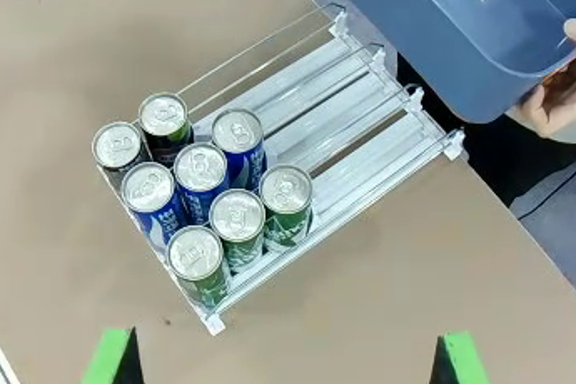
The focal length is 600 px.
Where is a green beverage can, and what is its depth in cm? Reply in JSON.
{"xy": [286, 192], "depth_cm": 56.5}
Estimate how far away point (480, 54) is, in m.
0.438
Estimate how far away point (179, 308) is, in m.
0.661
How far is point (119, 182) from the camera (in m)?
0.625
